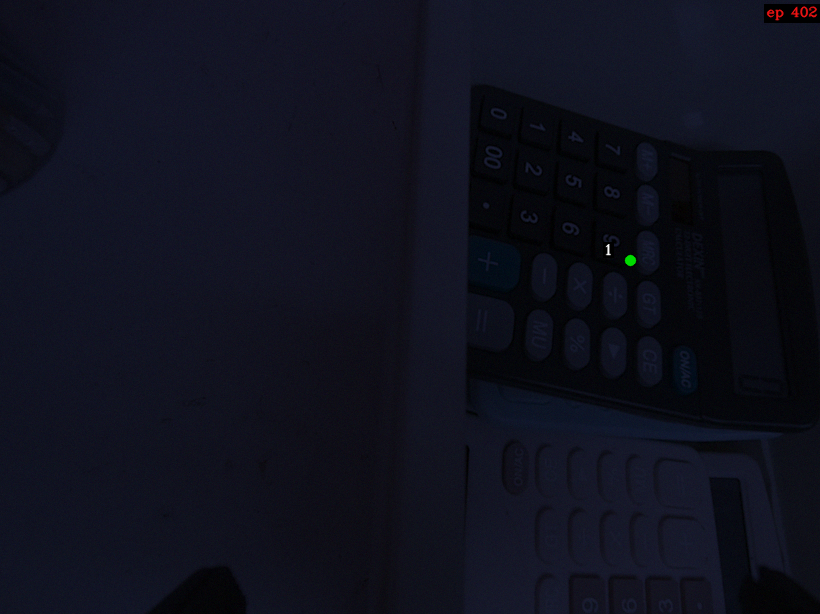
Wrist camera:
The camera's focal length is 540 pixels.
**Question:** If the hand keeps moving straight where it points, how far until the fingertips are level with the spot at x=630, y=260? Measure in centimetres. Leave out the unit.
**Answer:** 13.4

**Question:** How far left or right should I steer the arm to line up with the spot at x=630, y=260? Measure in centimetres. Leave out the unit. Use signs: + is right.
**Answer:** 5.8

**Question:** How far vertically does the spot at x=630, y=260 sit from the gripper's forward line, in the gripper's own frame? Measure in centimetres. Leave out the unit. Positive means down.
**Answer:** -0.4

